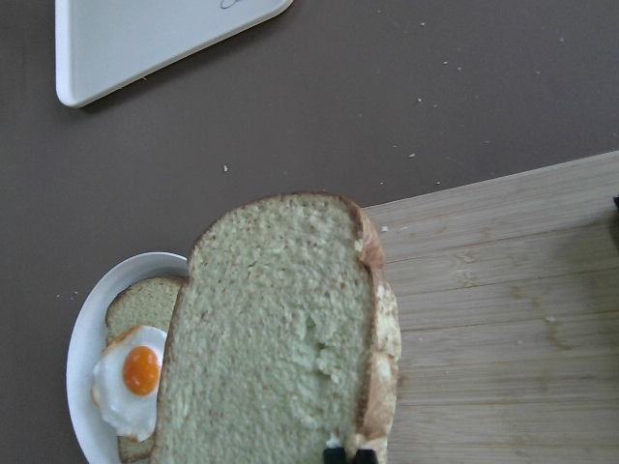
| bread slice pixel | (x=281, y=330) |
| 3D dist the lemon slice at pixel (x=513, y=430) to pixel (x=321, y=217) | No lemon slice in view |
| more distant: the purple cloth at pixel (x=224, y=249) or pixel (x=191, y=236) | No purple cloth visible |
